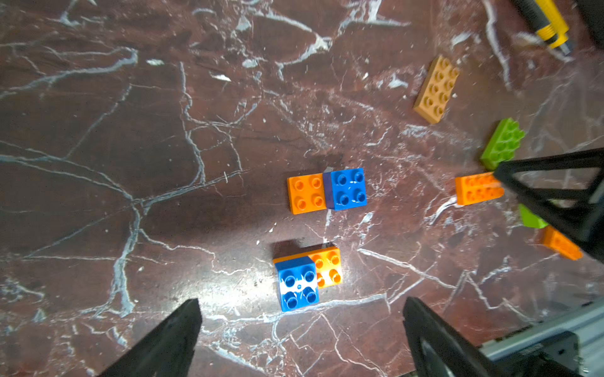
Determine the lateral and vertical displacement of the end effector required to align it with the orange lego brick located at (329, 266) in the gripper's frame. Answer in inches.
You'd move 1.1 in to the right and 2.5 in down.
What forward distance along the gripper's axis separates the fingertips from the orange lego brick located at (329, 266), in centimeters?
About 8.3 cm, forward only.
